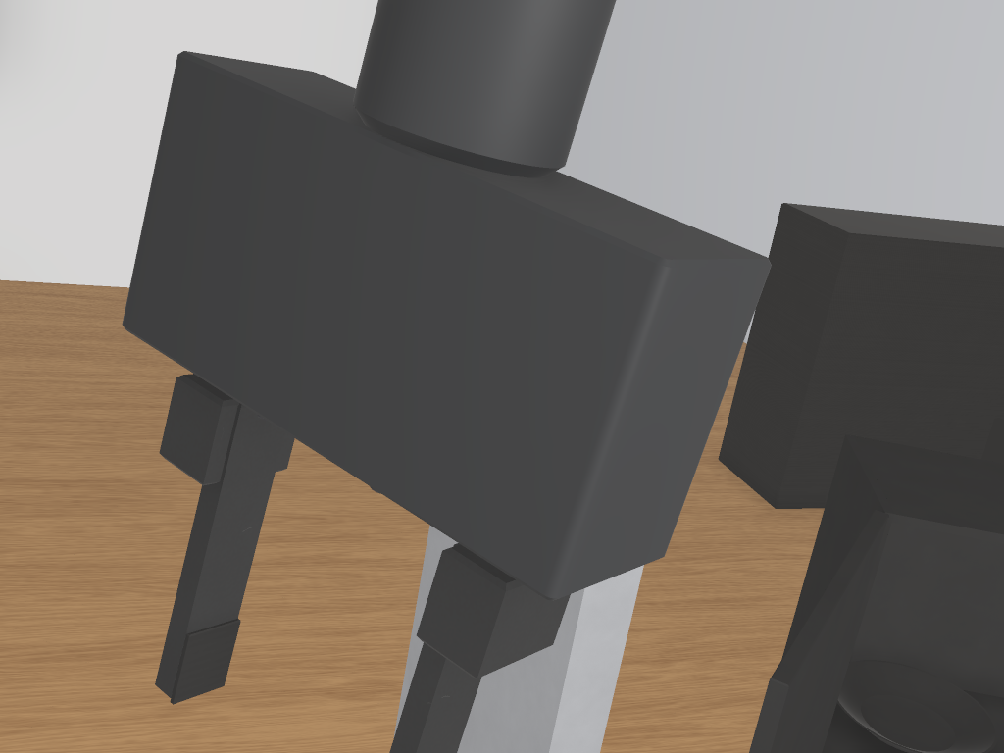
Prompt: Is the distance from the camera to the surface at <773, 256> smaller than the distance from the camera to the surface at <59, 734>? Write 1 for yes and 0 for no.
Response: 0

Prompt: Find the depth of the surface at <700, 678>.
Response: 248 cm

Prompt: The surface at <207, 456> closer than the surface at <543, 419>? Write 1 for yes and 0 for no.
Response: 0

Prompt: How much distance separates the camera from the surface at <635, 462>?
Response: 22 cm

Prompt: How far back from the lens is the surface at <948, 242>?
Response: 322 cm

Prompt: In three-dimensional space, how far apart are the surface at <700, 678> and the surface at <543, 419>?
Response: 237 cm

